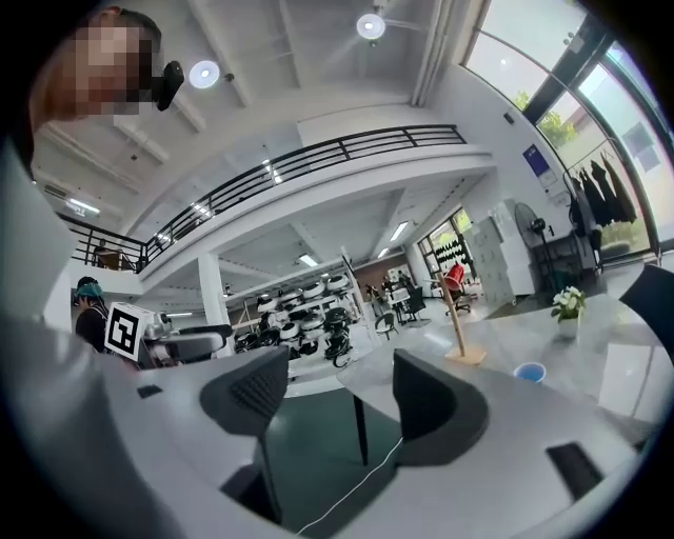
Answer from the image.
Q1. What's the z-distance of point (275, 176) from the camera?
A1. 234.1 cm

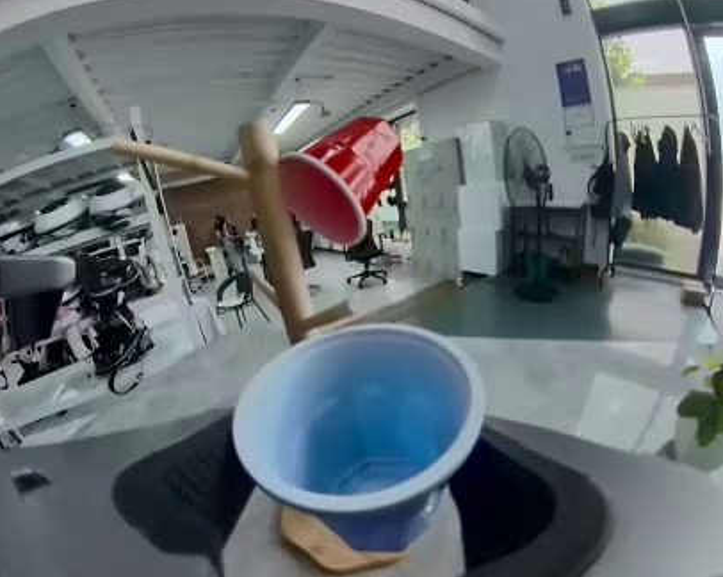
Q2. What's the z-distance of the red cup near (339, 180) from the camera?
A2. 13.7 cm

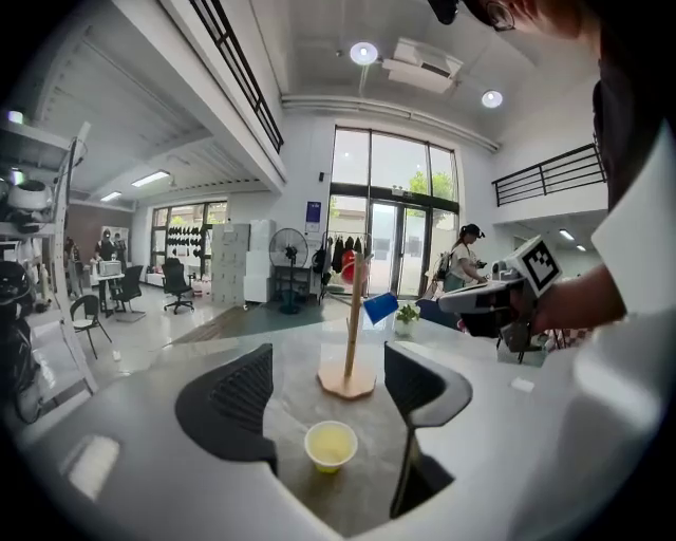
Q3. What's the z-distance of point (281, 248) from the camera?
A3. 306.5 cm

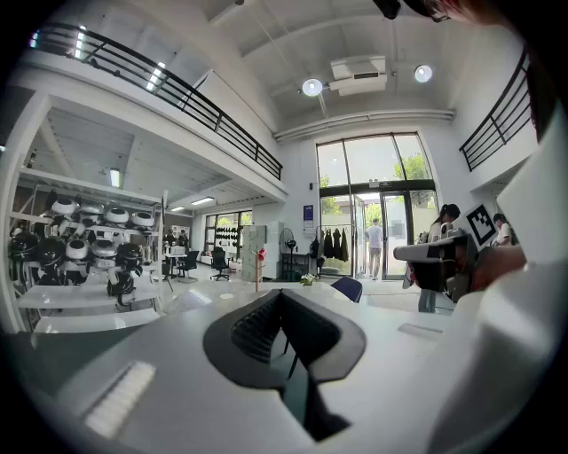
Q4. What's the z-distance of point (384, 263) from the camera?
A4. 304.3 cm

